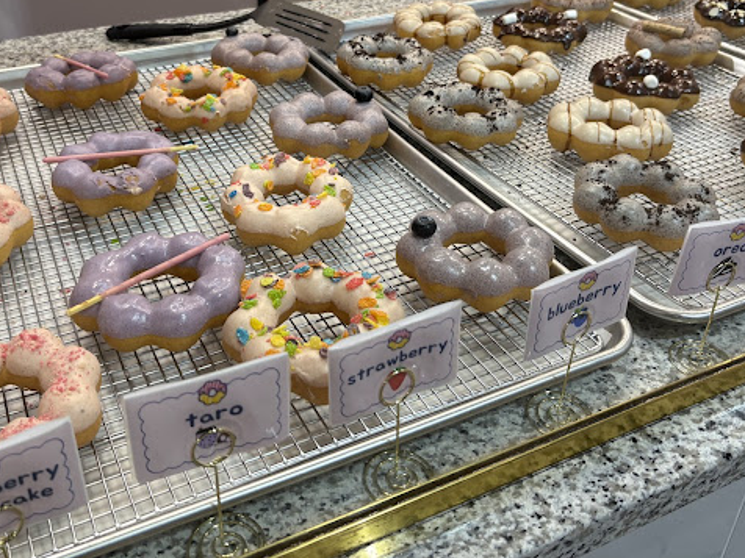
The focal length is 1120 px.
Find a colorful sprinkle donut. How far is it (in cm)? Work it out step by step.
Position in the image: (305, 297)
Endpoints: (223, 344), (393, 293)
Apparent size = sqrt((393 - 223)^2 + (344 - 293)^2) = 177 px
Physical size: about 9.4 cm
Depth = focal length * physical size / apparent size = 1120 * 9.4 / 177 = 59.5 cm
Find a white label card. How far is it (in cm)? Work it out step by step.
Position in the image: (204, 410)
Endpoints: (129, 443), (290, 385)
Apparent size = sqrt((290 - 129)^2 + (443 - 385)^2) = 171 px
Physical size: about 7.3 cm
Depth = focal length * physical size / apparent size = 1120 * 7.3 / 171 = 47.8 cm
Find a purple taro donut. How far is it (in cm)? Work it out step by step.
Position in the image: (169, 310)
Endpoints: (71, 305), (243, 274)
Apparent size = sqrt((243 - 71)^2 + (305 - 274)^2) = 175 px
Physical size: about 9.3 cm
Depth = focal length * physical size / apparent size = 1120 * 9.3 / 175 = 59.5 cm
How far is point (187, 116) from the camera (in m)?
0.79
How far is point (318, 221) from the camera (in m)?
0.67
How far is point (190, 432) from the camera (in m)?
0.48
